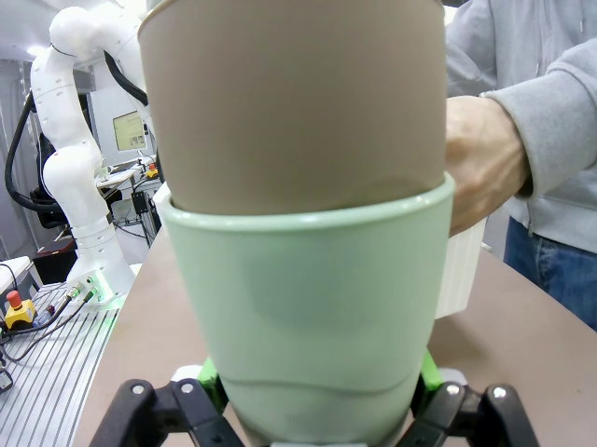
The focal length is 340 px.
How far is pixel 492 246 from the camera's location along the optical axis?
2.21 metres

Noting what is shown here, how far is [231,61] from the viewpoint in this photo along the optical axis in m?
0.05

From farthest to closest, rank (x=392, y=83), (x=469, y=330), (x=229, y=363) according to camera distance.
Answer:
1. (x=469, y=330)
2. (x=229, y=363)
3. (x=392, y=83)

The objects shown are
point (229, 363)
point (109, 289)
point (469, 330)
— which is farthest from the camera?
point (109, 289)

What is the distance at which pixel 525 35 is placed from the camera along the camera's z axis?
355mm

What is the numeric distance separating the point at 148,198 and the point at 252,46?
2.49 m

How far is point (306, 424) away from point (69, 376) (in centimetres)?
67.0

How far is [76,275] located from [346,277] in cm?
89.6

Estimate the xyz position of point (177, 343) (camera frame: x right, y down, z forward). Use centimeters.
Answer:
(-15.4, 14.0, 39.2)

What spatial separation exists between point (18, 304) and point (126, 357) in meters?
0.59

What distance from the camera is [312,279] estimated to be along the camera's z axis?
0.211 ft

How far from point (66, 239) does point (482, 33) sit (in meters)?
2.75

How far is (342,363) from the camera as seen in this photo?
0.07m

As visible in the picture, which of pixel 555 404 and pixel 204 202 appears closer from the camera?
pixel 204 202

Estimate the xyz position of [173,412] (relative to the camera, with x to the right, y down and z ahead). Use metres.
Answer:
(-0.038, 0.054, 0.086)

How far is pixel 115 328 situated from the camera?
1.411ft

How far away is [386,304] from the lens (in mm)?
70

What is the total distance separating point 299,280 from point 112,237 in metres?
0.84

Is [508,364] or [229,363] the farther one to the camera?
[508,364]

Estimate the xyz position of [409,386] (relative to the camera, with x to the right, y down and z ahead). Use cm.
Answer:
(3.4, 4.7, 9.1)

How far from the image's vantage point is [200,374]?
0.348ft

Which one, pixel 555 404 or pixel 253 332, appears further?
pixel 555 404

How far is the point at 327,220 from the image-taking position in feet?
0.20
